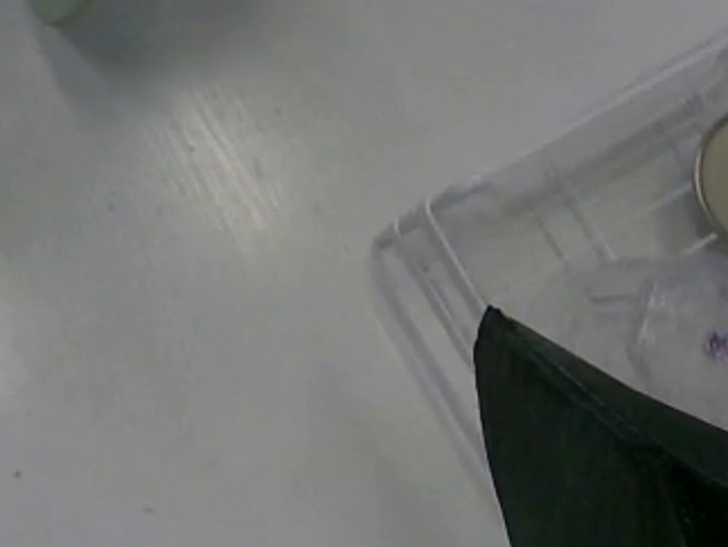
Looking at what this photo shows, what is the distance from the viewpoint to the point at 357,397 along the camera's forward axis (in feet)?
1.464

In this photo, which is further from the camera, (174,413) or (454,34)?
(454,34)

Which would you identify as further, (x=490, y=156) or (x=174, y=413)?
(x=490, y=156)

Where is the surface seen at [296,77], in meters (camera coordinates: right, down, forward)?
(-0.036, -0.103, 0.458)

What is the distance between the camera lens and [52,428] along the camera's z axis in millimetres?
417

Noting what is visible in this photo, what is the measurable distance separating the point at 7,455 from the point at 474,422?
0.752ft

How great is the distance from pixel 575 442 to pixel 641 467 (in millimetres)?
17

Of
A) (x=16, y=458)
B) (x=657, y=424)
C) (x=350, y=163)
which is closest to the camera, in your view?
(x=657, y=424)

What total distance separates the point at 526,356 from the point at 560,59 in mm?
389

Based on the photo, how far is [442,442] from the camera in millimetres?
452

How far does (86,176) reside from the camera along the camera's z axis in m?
0.433

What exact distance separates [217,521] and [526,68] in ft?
0.928

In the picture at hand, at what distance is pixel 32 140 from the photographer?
16.92 inches

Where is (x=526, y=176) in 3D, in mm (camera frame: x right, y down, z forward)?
(83, -51, 475)

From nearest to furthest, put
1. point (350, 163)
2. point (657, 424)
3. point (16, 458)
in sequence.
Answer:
point (657, 424) → point (16, 458) → point (350, 163)

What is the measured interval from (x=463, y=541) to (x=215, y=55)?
27.4 cm

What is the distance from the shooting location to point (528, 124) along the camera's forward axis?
0.478 m

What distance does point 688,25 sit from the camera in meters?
0.502

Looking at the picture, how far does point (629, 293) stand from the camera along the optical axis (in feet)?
1.167

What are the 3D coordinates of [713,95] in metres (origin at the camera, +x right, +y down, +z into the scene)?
(0.187, -0.097, 0.499)

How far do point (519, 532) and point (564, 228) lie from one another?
0.359 m

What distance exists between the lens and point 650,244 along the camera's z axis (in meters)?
0.482
